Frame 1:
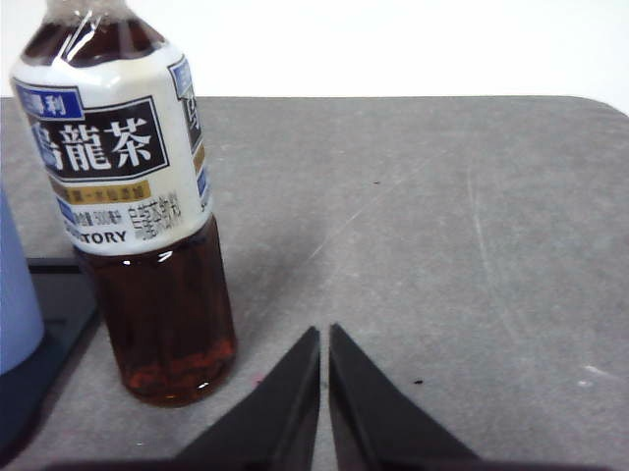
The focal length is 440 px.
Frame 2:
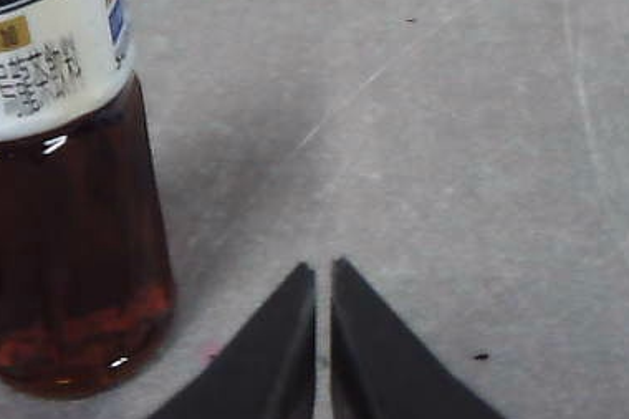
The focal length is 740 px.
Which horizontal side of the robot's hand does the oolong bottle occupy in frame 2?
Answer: Left
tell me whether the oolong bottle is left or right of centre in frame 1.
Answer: Left
